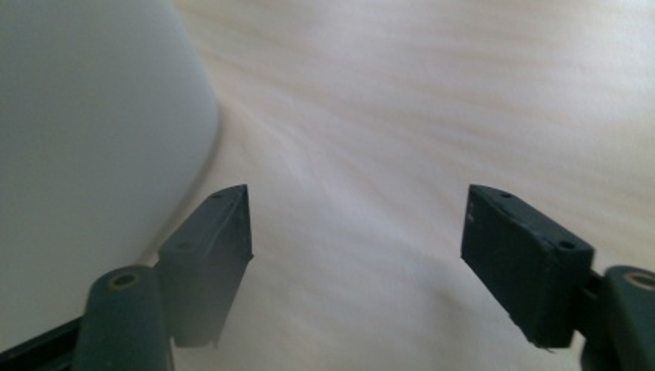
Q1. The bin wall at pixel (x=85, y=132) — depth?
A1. approx. 4.3 in

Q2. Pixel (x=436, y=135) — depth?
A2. approx. 6.5 in

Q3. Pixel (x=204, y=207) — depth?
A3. approx. 3.4 in

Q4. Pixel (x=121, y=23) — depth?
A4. approx. 4.3 in

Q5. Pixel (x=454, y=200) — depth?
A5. approx. 5.9 in

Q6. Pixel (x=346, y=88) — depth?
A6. approx. 7.2 in

